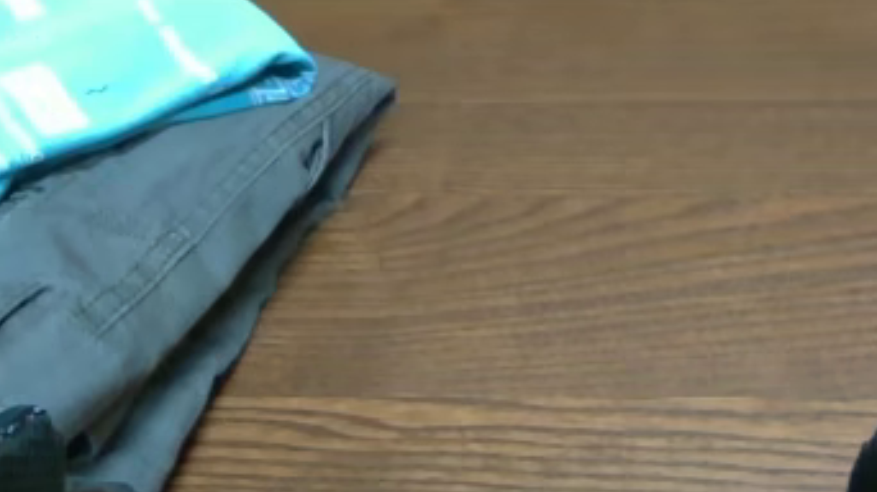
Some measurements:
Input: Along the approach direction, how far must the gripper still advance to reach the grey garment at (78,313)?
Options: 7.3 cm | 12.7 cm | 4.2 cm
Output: 12.7 cm
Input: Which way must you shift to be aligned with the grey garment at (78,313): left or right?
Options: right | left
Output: left
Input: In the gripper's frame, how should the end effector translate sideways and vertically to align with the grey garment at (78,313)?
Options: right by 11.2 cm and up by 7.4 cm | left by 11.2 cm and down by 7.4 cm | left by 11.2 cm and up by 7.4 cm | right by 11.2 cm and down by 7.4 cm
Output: left by 11.2 cm and down by 7.4 cm
